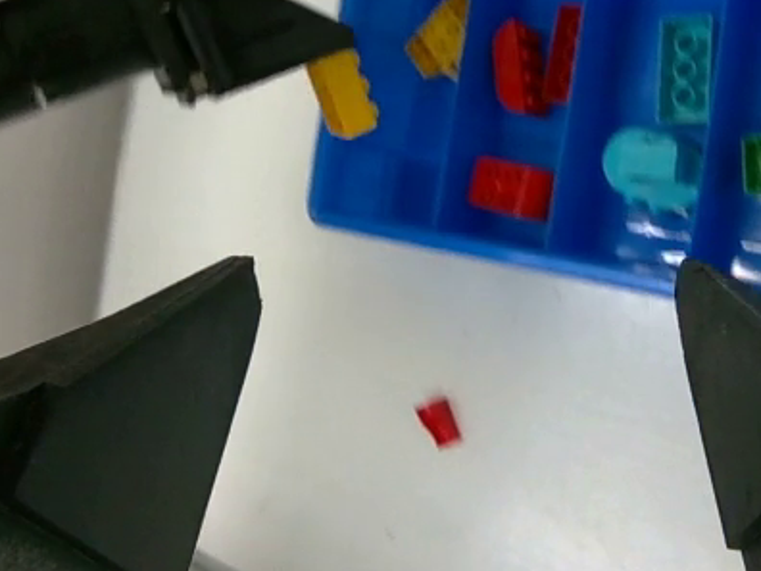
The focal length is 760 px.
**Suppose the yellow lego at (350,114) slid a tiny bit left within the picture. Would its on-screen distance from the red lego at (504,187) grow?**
Yes.

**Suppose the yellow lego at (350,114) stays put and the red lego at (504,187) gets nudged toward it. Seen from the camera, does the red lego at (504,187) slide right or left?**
Left.

